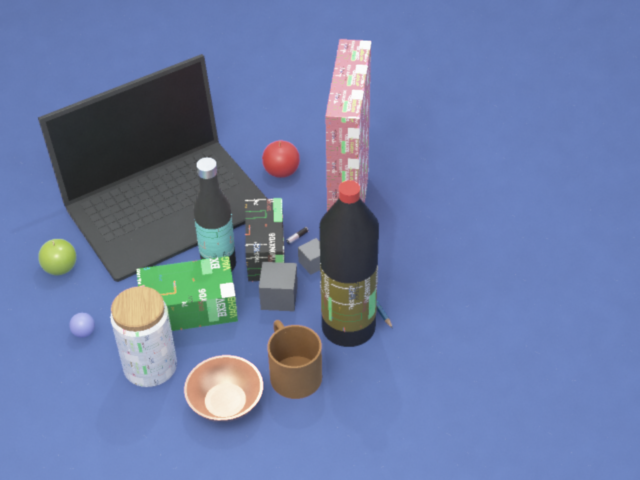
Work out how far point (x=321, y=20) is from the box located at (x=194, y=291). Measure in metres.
~0.84m

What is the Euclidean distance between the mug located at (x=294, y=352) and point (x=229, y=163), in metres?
~0.46m

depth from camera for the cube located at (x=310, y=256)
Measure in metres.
~1.82m

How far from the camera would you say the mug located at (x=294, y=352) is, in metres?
~1.71m

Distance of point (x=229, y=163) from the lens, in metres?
~2.02m

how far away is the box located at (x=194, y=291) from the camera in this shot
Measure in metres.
~1.73m

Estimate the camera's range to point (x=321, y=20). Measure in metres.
~2.34m

